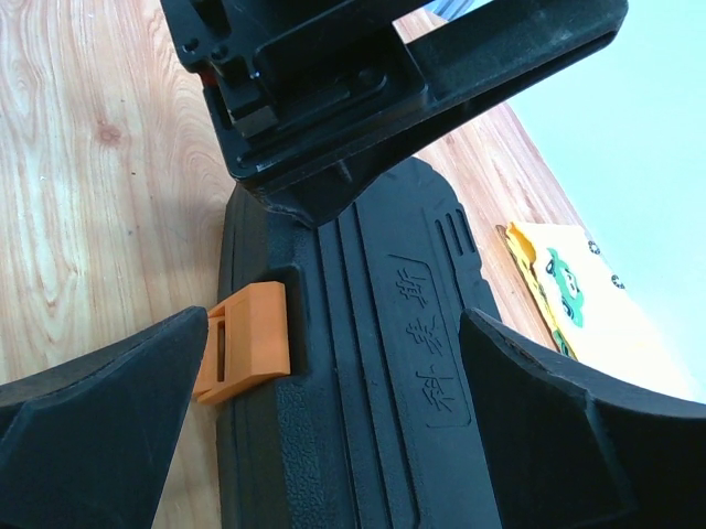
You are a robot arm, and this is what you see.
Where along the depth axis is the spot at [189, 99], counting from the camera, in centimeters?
About 27.2 centimeters.
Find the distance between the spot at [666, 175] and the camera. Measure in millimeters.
About 540 millimeters.
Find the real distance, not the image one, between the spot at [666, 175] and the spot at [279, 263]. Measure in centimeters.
About 58.5 centimeters.
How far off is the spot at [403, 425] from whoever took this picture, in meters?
About 0.155 meters.
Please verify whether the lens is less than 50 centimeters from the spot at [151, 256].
Yes.
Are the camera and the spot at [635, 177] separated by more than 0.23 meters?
Yes.
